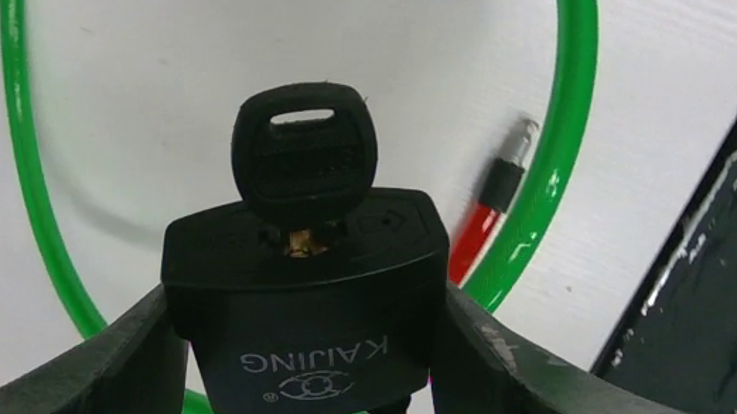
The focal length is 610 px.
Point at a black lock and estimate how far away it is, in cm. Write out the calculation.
Pixel: (302, 267)
Edges: (169, 226), (444, 286)
Apparent size = sqrt((444 - 169)^2 + (286 - 226)^2) = 281 px
Actual size ≈ 5.8 cm
Distance = focal length * actual size / apparent size = 610 * 5.8 / 281 = 12.6 cm
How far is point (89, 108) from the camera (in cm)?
33.1
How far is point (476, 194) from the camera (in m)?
0.323
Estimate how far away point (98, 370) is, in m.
0.088
